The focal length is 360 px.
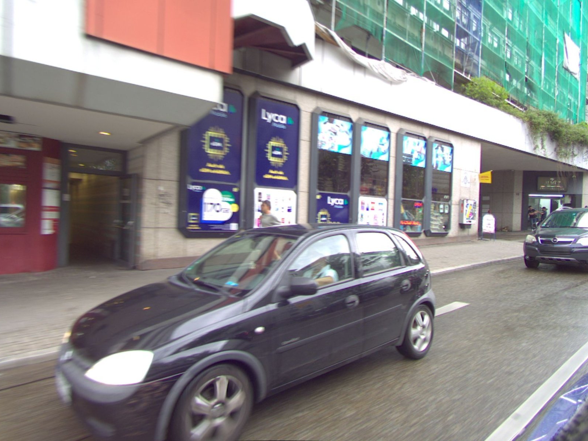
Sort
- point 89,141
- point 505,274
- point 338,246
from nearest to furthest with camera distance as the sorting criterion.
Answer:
point 338,246 → point 89,141 → point 505,274

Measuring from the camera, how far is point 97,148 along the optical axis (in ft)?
29.0

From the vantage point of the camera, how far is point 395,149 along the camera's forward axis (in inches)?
531

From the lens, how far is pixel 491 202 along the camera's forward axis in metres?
27.8

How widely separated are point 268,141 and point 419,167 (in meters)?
7.38

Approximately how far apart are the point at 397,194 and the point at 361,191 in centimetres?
195

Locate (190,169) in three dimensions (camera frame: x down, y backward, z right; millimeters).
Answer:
(-1192, -8777, -2536)

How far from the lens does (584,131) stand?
2248cm

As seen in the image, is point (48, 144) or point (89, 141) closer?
point (48, 144)

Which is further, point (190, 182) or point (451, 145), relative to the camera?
point (451, 145)

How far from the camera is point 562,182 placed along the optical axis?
21.5m

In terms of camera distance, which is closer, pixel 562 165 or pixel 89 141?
pixel 89 141

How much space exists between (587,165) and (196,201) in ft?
87.2

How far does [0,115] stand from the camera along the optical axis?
6.61 meters

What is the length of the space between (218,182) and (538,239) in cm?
880

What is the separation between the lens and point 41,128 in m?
6.94

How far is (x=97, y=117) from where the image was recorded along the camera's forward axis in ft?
19.6

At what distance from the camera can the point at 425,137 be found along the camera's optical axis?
1438 cm

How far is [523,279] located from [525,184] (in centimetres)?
2124

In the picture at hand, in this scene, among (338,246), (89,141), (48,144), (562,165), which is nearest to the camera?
(338,246)

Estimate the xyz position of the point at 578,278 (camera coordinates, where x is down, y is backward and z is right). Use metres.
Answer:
(1.31, -8.89, 6.69)

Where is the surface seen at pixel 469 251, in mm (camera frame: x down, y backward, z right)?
(1065, -13432, 6315)

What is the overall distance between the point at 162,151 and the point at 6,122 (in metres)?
2.98
